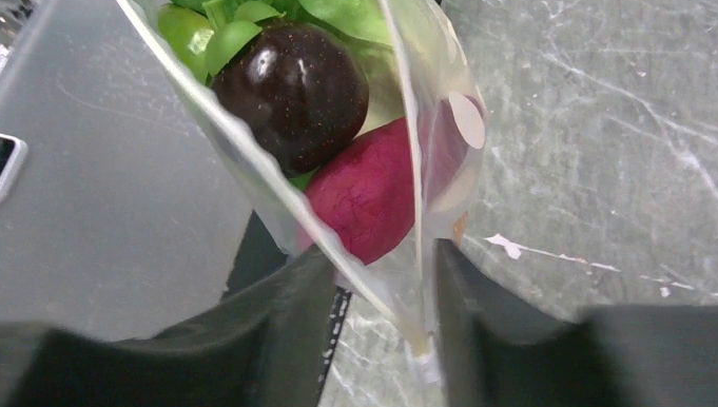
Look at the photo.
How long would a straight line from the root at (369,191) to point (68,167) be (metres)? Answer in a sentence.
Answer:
The Euclidean distance from the root at (369,191) to point (68,167) measures 0.474 meters.
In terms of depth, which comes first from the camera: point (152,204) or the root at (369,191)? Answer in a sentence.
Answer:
In the comparison between point (152,204) and the root at (369,191), the closer to the camera is the root at (369,191).
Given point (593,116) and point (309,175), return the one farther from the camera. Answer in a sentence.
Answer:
As for point (593,116) and point (309,175), the farther away is point (593,116).
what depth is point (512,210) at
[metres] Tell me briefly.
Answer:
Point (512,210) sits 0.403 meters from the camera.
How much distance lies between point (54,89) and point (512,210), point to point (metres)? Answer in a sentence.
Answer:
A string stretched from point (54,89) to point (512,210) would measure 0.539 meters.
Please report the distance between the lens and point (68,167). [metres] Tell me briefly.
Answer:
From the lens, point (68,167) is about 0.525 meters away.
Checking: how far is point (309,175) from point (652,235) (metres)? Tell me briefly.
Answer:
The 3D distance between point (309,175) and point (652,235) comes to 0.329 meters.
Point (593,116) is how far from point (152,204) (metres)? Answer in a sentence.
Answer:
Taking depth into account, point (152,204) and point (593,116) are 0.445 meters apart.
